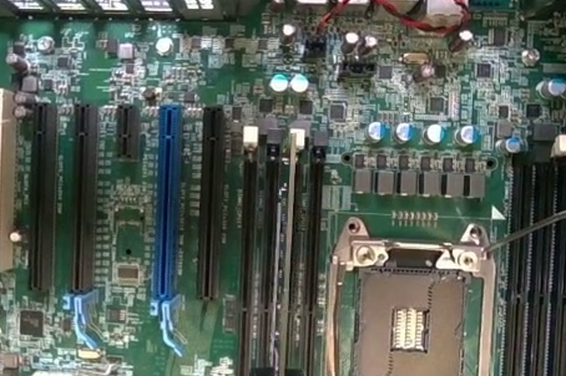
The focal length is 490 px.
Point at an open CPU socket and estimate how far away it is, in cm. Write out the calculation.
Location: (409, 324)
Edge pixels: (326, 327), (492, 335)
Apparent size = sqrt((492 - 326)^2 + (335 - 327)^2) = 166 px
Physical size ≈ 7.8 cm
Distance from the camera = focal length * physical size / apparent size = 490 * 7.8 / 166 = 23.0 cm
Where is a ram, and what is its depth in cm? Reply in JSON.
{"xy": [287, 268], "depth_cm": 23.1}
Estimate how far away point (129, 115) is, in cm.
22.9
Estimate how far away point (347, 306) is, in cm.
23.2
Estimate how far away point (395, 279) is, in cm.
23.0
